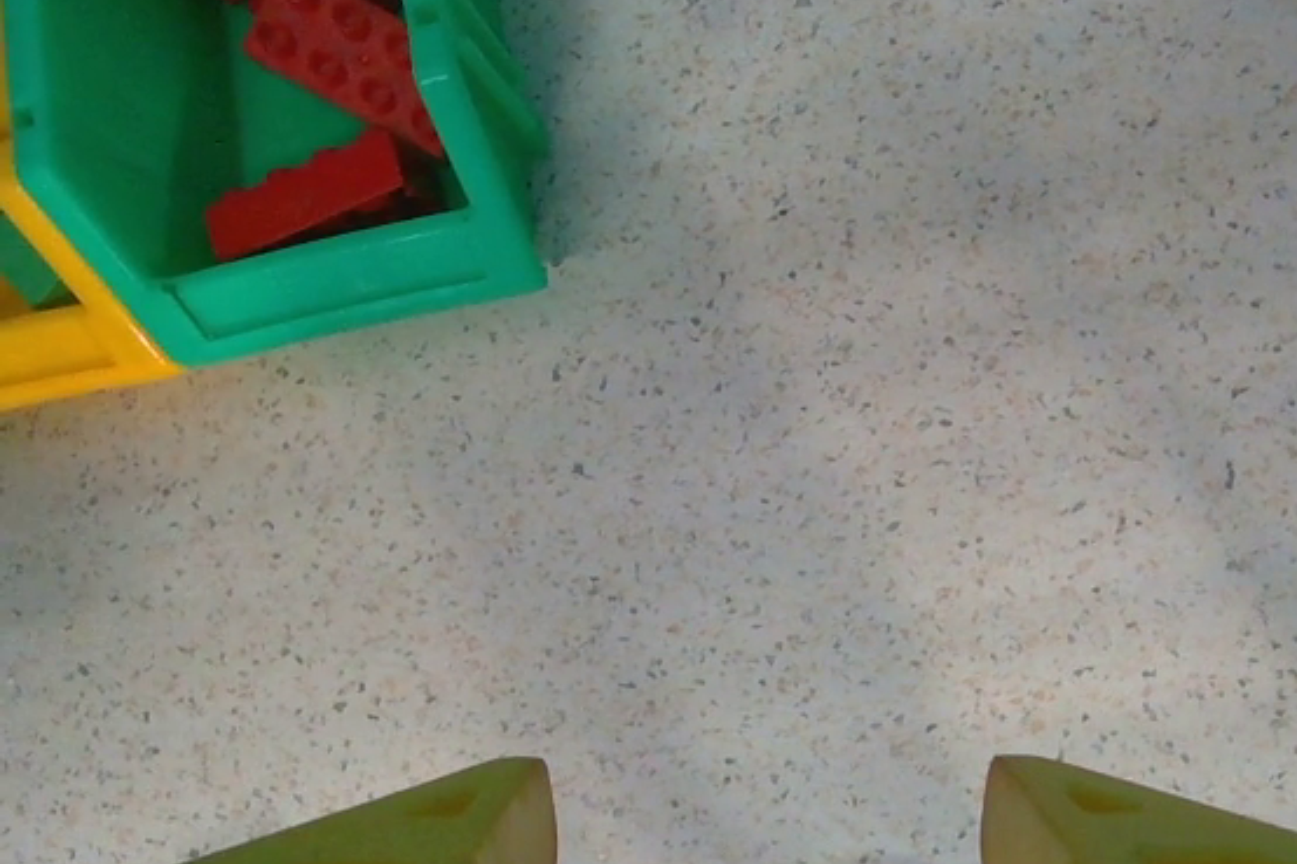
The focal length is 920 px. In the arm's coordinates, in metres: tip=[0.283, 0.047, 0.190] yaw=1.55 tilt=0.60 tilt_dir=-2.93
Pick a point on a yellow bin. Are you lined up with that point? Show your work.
Yellow bin: at (80, 347)
Going straight down, the gripper lands at: (858, 657)
Error right in the picture ≈ -0.226 m
Error up in the picture ≈ 0.092 m
Picture right, in the arm's axes = (cos(yaw), sin(yaw)) = (cos(1.55), sin(1.55)) = (0.021, 1.000)
Picture up, in the arm's axes = (-sin(yaw), cos(yaw)) = (-1.000, 0.021)
Move = error right * picture right + error up * picture up = -0.226 * (0.021, 1.000) + 0.092 * (-1.000, 0.021) = (-0.097, -0.224) m
Goal = tip + move = (0.283, 0.047) + (-0.097, -0.224) = (0.186, -0.177) m
Length of the move = sqrt((-0.097)^2 + (-0.224)^2) = 0.244 m
Lined up (within 0.02 m)? 0.244 >= 0.02, so no
